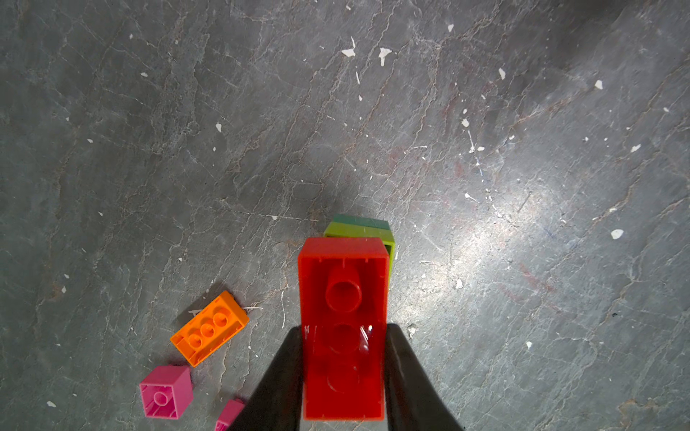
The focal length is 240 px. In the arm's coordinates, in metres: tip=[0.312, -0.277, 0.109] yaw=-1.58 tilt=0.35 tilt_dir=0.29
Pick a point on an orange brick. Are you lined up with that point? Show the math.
Orange brick: at (209, 327)
Going straight down, the gripper lands at: (344, 342)
Error right in the picture: about -0.126 m
Error up in the picture: about -0.060 m, after correcting for the viewing angle (in raw pixels, the point is above the landing spot)
Picture right, in the arm's axes = (cos(yaw), sin(yaw)) = (cos(-1.58), sin(-1.58)) = (-0.009, -1.000)
Picture up, in the arm's axes = (-sin(yaw), cos(yaw)) = (1.000, -0.009)
Move = error right * picture right + error up * picture up = -0.126 * (-0.009, -1.000) + (-0.060) * (1.000, -0.009) = (-0.059, 0.127) m
New position = tip + move = (0.312, -0.277) + (-0.059, 0.127) = (0.253, -0.150) m
Length of the move = sqrt((-0.059)^2 + 0.127^2) = 0.140 m
Lined up (within 0.02 m)? 0.140 >= 0.02, so no
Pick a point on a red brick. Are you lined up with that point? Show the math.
Red brick: at (344, 284)
Going straight down, the gripper lands at: (344, 342)
Error right in the picture: about 0.002 m
Error up in the picture: about 0.028 m
Picture right, in the arm's axes = (cos(yaw), sin(yaw)) = (cos(-1.58), sin(-1.58)) = (-0.009, -1.000)
Picture up, in the arm's axes = (-sin(yaw), cos(yaw)) = (1.000, -0.009)
Move = error right * picture right + error up * picture up = 0.002 * (-0.009, -1.000) + 0.028 * (1.000, -0.009) = (0.028, -0.002) m
New position = tip + move = (0.312, -0.277) + (0.028, -0.002) = (0.340, -0.279) m
Length of the move = sqrt(0.028^2 + (-0.002)^2) = 0.028 m
Lined up (within 0.02 m)? 0.028 >= 0.02, so no
